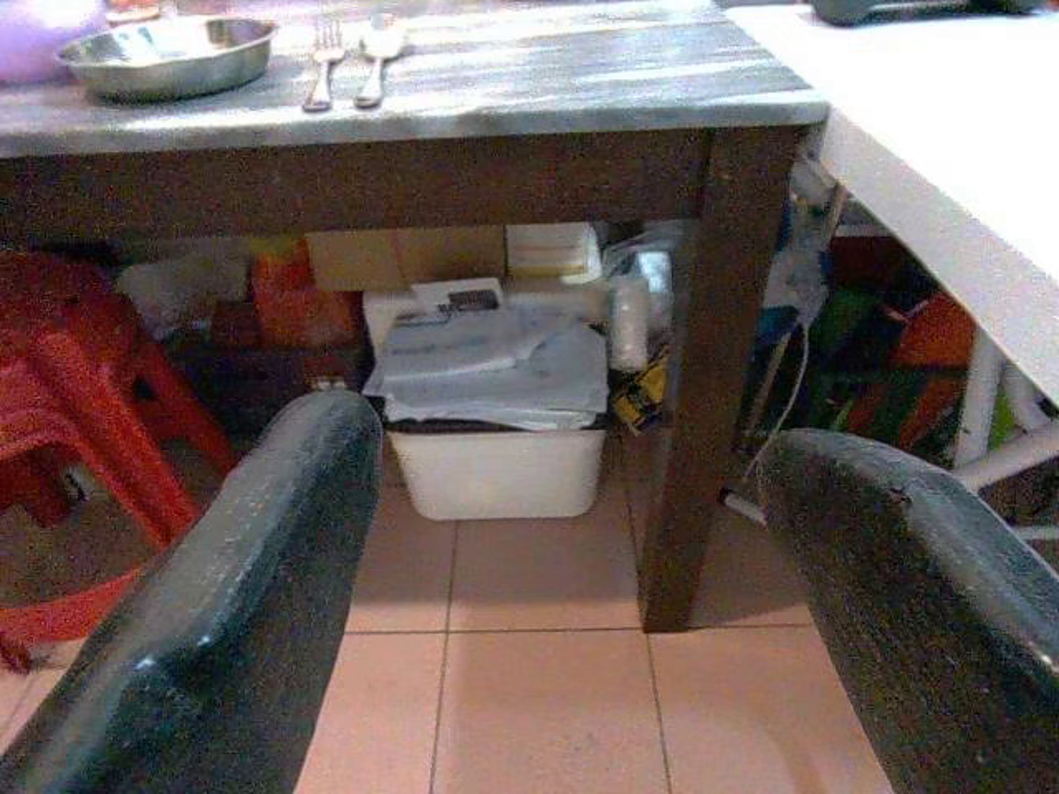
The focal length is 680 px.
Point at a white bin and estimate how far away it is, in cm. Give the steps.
Location: (498, 465)
Endpoints: (402, 475), (598, 475)
Size in pixels = 598 - 402 = 196 px
Physical size ~ 29.2 cm
Depth = focal length * physical size / size in pixels = 680 * 29.2 / 196 = 101.3 cm
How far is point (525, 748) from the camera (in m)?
0.816
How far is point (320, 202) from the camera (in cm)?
49.4
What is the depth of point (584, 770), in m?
0.797
